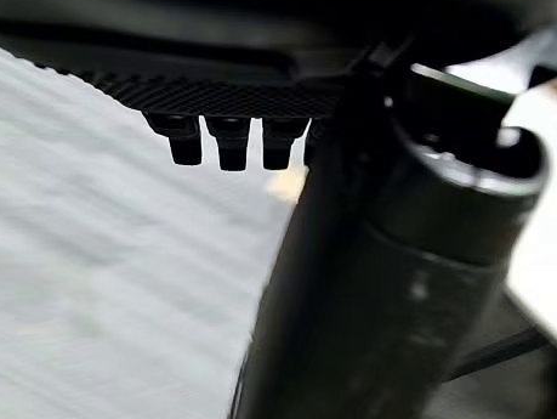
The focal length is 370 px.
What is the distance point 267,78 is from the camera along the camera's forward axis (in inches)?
2.14

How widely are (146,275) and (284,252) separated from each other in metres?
0.696

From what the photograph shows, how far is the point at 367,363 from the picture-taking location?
5.6 cm

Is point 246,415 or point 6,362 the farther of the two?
point 6,362

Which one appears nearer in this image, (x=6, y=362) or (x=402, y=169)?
(x=402, y=169)

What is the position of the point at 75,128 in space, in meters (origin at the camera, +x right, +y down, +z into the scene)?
(-0.486, -0.194, 0.867)

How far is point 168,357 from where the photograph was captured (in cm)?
61.9

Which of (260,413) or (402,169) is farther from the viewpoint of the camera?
(260,413)

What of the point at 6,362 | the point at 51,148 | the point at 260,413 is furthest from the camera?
the point at 51,148

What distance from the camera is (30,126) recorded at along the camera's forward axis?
2.685 feet

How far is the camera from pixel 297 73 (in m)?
0.053

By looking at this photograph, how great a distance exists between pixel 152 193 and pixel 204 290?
10.43 inches

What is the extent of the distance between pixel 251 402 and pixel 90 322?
2.078 ft

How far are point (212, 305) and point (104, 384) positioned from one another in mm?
226

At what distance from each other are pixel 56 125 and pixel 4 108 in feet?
0.371

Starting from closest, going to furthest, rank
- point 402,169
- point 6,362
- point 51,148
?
1. point 402,169
2. point 6,362
3. point 51,148

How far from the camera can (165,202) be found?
83.4cm

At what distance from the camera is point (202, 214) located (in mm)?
853

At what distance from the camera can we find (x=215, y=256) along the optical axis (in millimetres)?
792

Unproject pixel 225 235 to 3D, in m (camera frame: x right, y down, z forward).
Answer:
(-0.123, 0.061, 0.841)

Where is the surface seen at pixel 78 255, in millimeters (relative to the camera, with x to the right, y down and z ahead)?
(-371, 87, 669)

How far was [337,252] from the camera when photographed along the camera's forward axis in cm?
5.2
